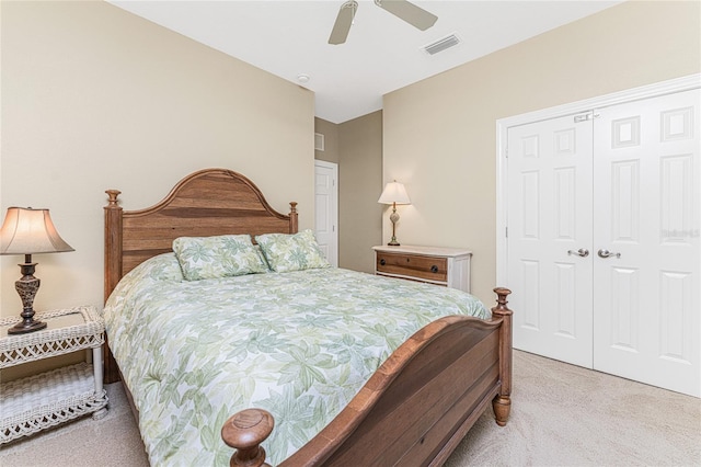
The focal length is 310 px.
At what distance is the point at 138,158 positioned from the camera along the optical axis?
256 centimetres

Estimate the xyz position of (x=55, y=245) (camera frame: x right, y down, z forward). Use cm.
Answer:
(-177, 7, 187)

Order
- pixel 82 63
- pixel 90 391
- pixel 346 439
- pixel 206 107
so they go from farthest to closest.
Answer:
1. pixel 206 107
2. pixel 82 63
3. pixel 90 391
4. pixel 346 439

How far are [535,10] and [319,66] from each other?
196 cm

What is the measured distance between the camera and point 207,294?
1.79 m

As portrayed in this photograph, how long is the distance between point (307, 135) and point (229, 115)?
99 cm

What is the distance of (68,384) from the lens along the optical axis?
76.0 inches

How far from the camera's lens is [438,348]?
4.19ft

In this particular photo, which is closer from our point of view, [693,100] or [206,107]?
[693,100]

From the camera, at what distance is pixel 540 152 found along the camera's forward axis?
280cm

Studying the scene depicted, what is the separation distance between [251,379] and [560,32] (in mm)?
3448

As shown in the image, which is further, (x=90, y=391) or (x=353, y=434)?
(x=90, y=391)

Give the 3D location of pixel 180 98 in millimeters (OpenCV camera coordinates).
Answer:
(-1524, -1210, 2789)

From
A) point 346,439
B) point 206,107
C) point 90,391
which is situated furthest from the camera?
point 206,107

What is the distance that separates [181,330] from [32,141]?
1.93 m

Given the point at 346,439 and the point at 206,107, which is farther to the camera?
the point at 206,107

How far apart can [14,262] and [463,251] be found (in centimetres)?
354

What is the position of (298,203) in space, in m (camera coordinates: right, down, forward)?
(-0.63, -0.36, 3.77)

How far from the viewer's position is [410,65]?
10.6 feet

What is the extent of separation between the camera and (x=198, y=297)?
1.71 meters

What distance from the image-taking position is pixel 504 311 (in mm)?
1844

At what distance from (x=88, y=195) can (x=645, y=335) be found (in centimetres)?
427

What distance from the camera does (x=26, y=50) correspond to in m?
2.07
